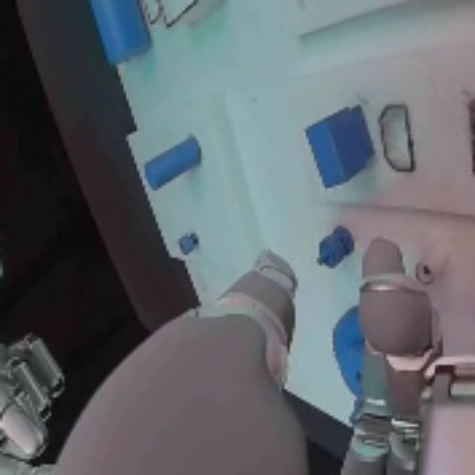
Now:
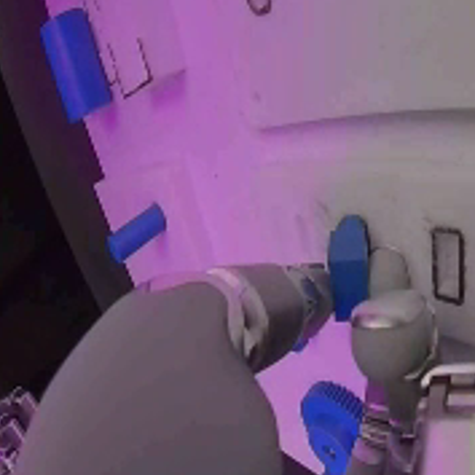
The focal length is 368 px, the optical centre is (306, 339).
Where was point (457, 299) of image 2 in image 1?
out of view
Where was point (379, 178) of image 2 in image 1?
[419, 60]
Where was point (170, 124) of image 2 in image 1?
[209, 55]
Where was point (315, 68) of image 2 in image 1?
out of view
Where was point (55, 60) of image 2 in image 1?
[97, 1]
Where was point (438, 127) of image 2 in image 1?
[471, 9]
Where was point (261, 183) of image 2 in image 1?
[301, 93]
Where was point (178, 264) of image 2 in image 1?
[210, 199]
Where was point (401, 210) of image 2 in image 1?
[439, 89]
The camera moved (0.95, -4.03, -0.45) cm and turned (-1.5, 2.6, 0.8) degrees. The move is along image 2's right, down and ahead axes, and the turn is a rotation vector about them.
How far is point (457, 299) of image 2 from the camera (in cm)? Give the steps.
In image 1: out of view, so can't triangulate
Estimated depth ≈ 12.2 cm
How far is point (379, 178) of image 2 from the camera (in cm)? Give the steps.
In image 1: (419, 60)
Lens distortion: too large to triangulate
Estimated depth ≈ 11.8 cm
